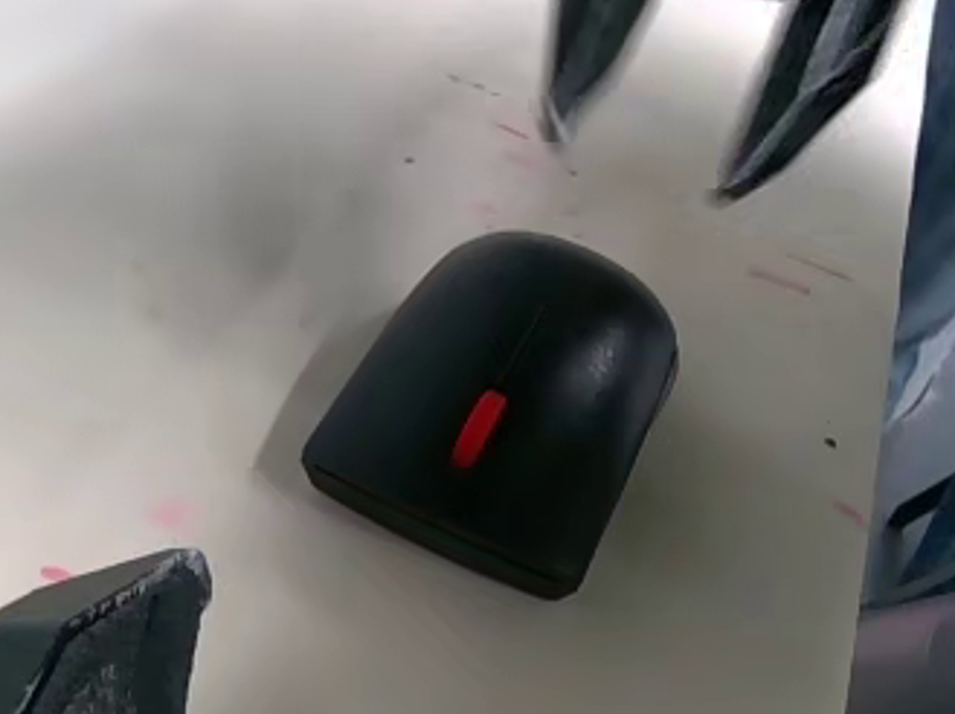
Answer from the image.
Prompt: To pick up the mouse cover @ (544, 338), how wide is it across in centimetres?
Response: The mouse cover @ (544, 338): about 6.1 centimetres.

